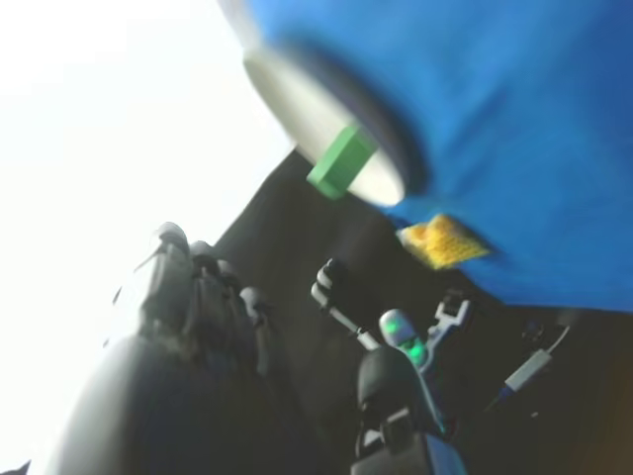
How far are the surface at 455,224 and the surface at 414,233 from each other? Roughly is fine.

2 inches

Which is further off, the surface at 330,92 or the surface at 414,233?

the surface at 414,233

From this vantage point, how far off is the surface at 455,224? Roughly is fine.

13 inches

